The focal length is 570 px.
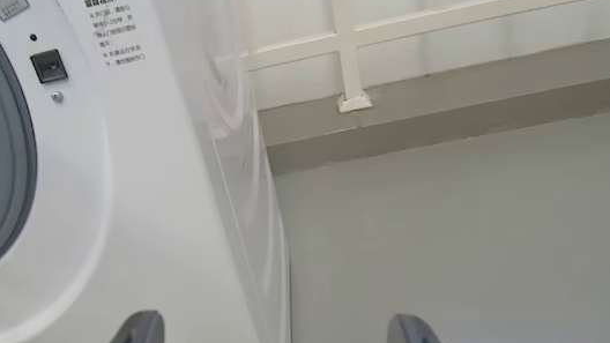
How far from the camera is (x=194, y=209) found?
1.400 feet

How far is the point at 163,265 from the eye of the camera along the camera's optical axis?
0.45m

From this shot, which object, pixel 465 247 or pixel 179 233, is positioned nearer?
pixel 179 233

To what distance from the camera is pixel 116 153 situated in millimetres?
406

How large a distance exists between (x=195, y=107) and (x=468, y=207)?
0.63 meters

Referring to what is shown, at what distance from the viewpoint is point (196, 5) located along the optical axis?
1.612ft

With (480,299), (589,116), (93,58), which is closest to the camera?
(93,58)

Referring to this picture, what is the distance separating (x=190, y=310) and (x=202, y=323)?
19mm

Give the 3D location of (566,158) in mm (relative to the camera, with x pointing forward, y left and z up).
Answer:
(1001, -432, 19)

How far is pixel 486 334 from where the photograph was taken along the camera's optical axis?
0.68 metres

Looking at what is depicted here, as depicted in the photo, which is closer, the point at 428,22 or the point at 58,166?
the point at 58,166

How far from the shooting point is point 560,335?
66.0 cm

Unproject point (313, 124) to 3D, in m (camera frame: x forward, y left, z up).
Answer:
(1.164, -0.014, 0.092)

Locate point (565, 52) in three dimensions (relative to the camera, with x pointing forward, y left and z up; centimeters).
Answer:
(123.6, -52.2, 23.7)

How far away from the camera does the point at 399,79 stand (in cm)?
127.4

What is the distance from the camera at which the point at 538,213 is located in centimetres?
88.2

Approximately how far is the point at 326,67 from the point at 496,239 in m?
0.53

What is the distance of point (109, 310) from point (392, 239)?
20.41 inches

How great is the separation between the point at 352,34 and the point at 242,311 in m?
0.79

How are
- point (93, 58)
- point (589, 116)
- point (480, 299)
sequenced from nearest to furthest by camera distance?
1. point (93, 58)
2. point (480, 299)
3. point (589, 116)

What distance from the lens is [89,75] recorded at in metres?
0.40

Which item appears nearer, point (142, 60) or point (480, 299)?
point (142, 60)

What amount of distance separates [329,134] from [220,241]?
0.70 metres
